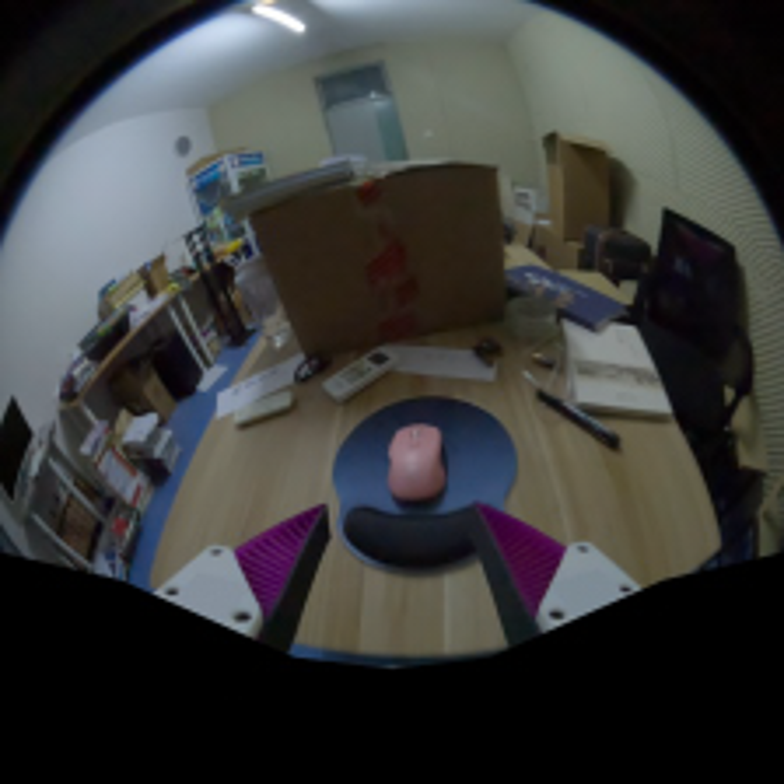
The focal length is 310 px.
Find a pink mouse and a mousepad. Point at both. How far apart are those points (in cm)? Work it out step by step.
Pink mouse: at (418, 470), depth ≈ 32.3 cm
Mousepad: at (481, 460), depth ≈ 35.5 cm
Difference across the image ≈ 8.0 cm
Depth difference = 35.5 − 32.3 = 3.2 cm
Total distance = √(difference across the image² + depth difference²) = √(8.0² + 3.2²) = 8.6 cm
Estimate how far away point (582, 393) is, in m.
0.374
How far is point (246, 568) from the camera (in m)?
0.088
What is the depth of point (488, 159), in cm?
260.5
